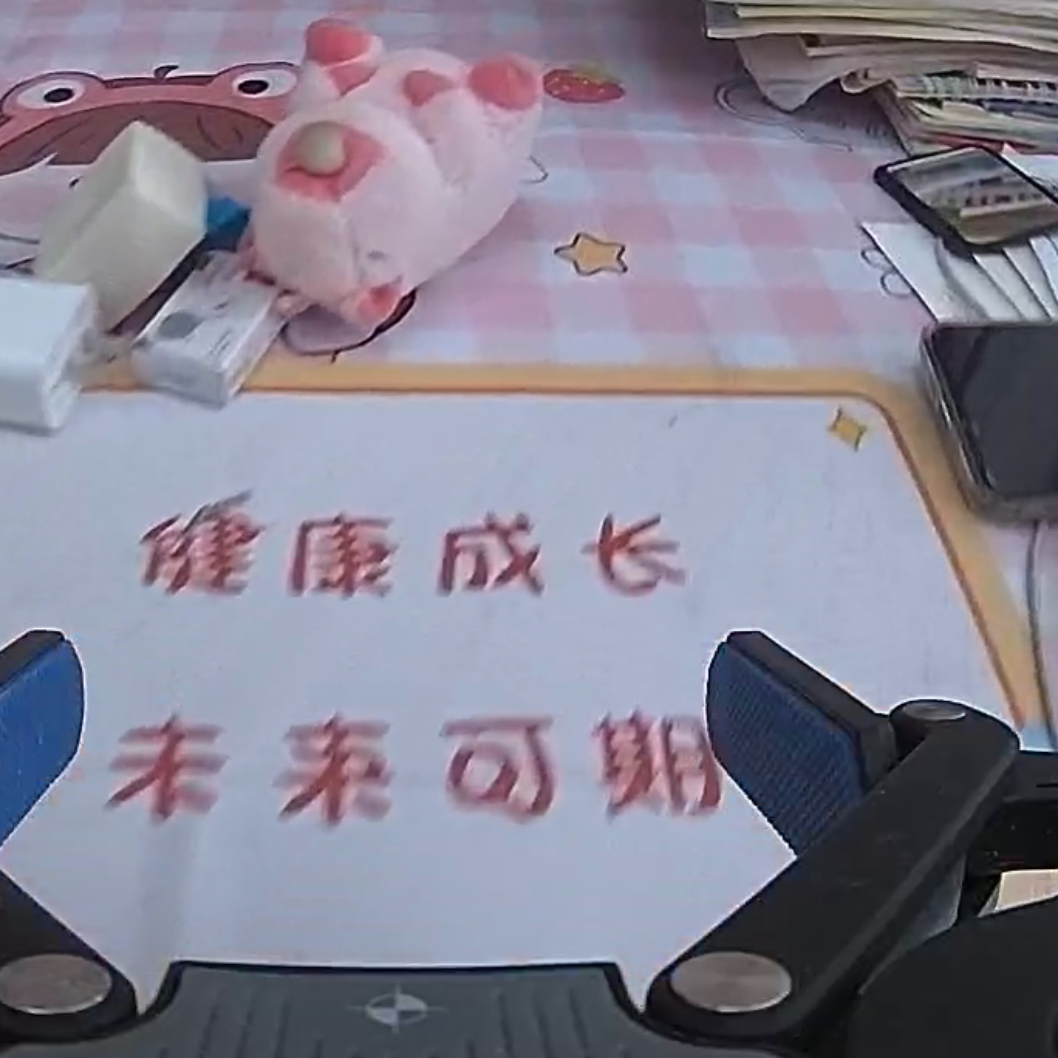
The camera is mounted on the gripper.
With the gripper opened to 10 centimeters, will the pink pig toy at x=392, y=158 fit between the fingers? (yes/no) yes
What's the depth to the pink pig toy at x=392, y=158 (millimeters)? 330
